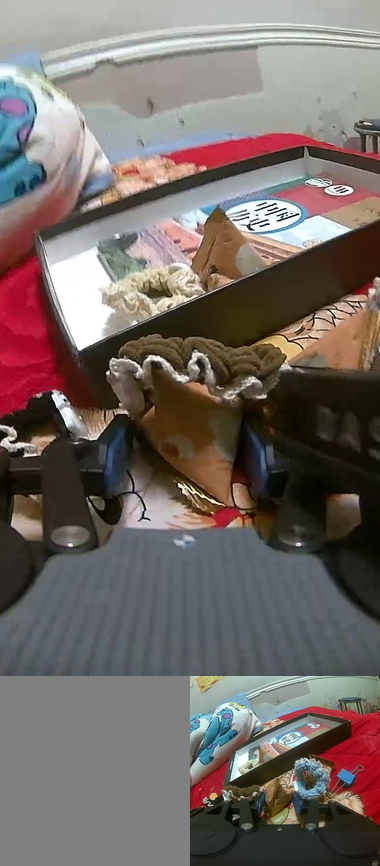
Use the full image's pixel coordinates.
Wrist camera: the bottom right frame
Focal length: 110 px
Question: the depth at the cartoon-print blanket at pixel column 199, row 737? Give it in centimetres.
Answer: around 35.1 centimetres

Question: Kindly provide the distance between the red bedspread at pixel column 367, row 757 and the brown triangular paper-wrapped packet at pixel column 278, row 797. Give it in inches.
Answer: around 6.8 inches

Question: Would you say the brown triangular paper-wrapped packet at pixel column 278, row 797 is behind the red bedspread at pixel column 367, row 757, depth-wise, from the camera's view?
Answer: no

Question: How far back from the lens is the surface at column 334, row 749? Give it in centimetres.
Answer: around 21.5 centimetres

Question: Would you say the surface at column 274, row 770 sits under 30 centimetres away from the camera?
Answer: yes

